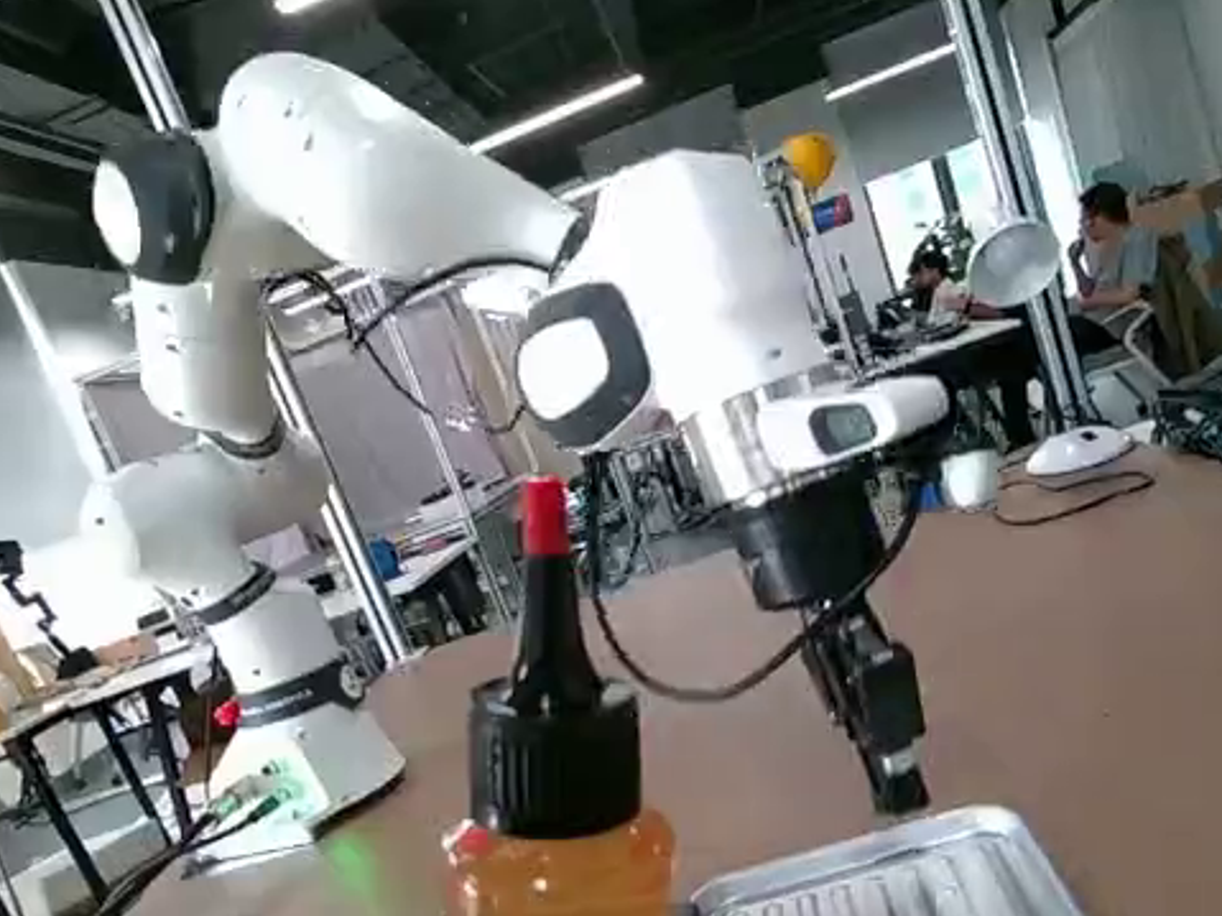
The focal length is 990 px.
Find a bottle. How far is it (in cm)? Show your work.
Pixel: (559, 861)
Opposite edges: (445, 843), (672, 843)
Apparent size = 672 - 445 = 227 px
Actual size ≈ 2.8 cm
Depth = focal length * actual size / apparent size = 990 * 2.8 / 227 = 12.2 cm
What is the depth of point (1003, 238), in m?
1.180
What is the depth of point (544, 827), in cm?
11.6
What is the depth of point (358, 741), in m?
1.020
